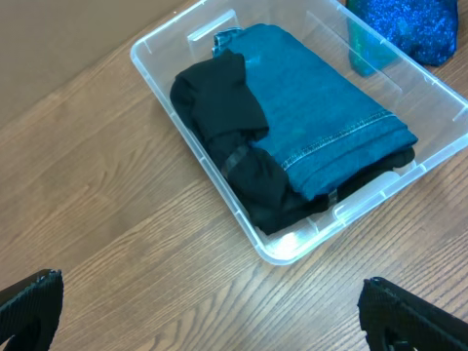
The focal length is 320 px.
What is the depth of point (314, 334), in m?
0.406
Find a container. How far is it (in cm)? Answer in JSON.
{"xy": [443, 120], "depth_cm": 36.5}
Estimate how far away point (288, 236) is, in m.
0.447
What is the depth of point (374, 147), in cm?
37.9
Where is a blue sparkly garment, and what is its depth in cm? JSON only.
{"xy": [417, 23], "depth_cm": 48.7}
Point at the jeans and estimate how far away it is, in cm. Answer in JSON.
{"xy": [334, 132], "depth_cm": 39.1}
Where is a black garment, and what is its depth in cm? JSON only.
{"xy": [214, 100], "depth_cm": 41.5}
